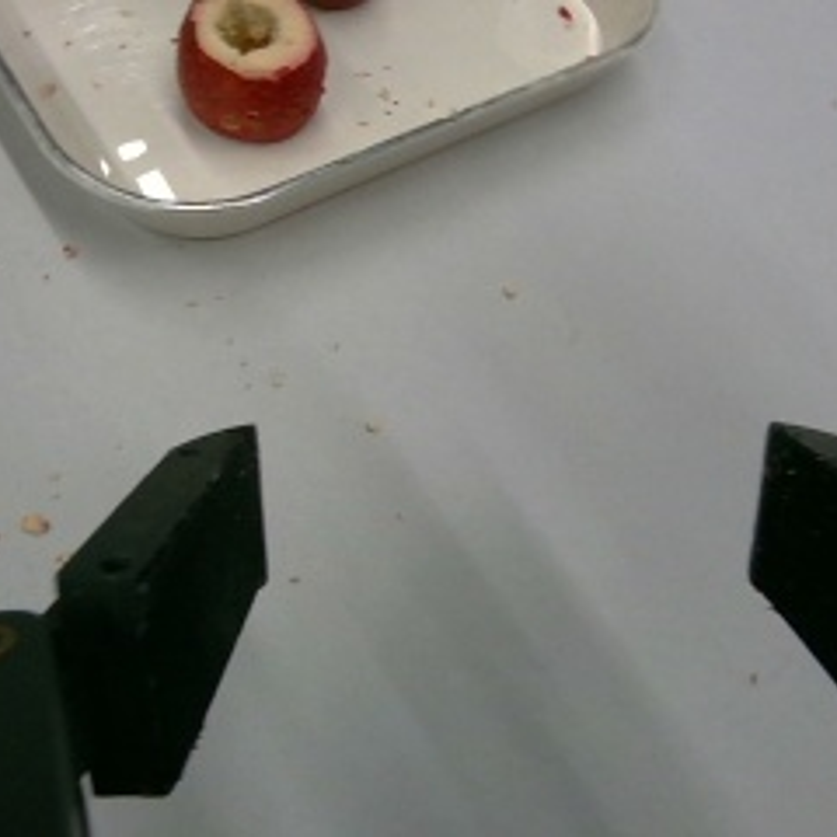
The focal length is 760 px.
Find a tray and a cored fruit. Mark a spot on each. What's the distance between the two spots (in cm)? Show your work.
Tray: at (444, 64), depth ~ 18.3 cm
Cored fruit: at (249, 47), depth ~ 15.2 cm
Gap across the image ~ 4.1 cm
Depth gap = 18.3 - 15.2 = 3.1 cm
Distance = sqrt(gap across the image**2 + depth gap**2) = sqrt(4.1**2 + 3.1**2) = 5.1 cm
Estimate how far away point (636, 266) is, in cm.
17.5
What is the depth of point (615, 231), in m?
0.18
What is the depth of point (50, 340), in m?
0.14
